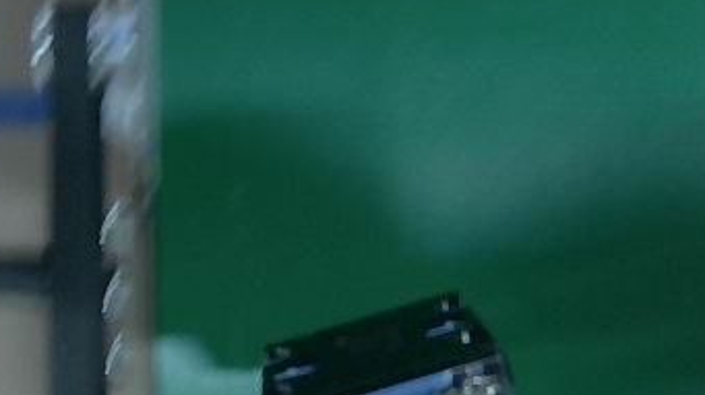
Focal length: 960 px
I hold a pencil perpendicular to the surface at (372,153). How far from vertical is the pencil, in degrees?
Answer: 1
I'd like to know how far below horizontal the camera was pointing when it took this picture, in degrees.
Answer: 79
